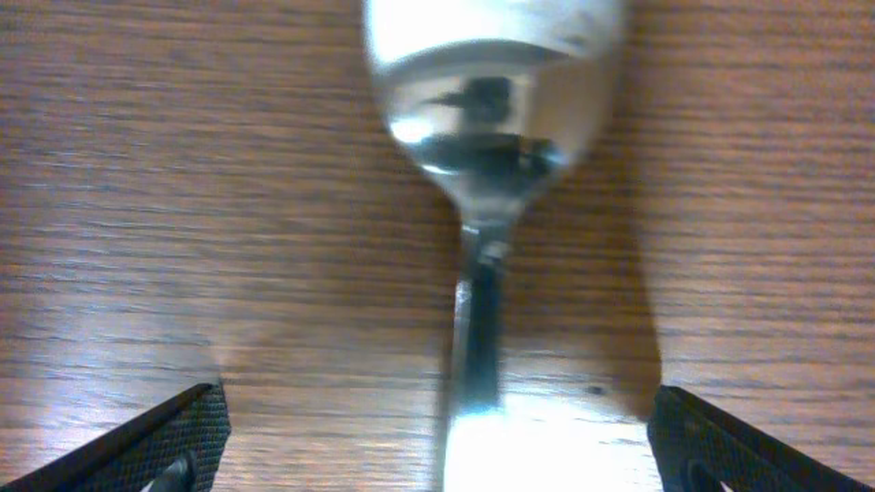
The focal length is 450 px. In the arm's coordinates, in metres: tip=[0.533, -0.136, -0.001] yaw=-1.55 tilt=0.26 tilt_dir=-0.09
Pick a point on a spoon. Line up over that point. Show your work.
Spoon: pixel (494, 69)
Where the gripper would land: (432, 398)
Offset right in the picture ≈ 0.009 m
Offset up in the picture ≈ 0.066 m
Picture right, in the arm's axes = (cos(yaw), sin(yaw)) = (cos(-1.55), sin(-1.55)) = (0.021, -1.000)
Picture up, in the arm's axes = (-sin(yaw), cos(yaw)) = (1.000, 0.021)
Move = offset right × picture right + offset up × picture up = 0.009 × (0.021, -1.000) + 0.066 × (1.000, 0.021) = (0.066, -0.008) m
Target = tip + move = (0.533, -0.136) + (0.066, -0.008) = (0.599, -0.144) m
Distance to move = √(0.066² + (-0.008)²) = 0.066 m
Lined up before the move (within 0.02 m)? 0.066 ≥ 0.02, so no
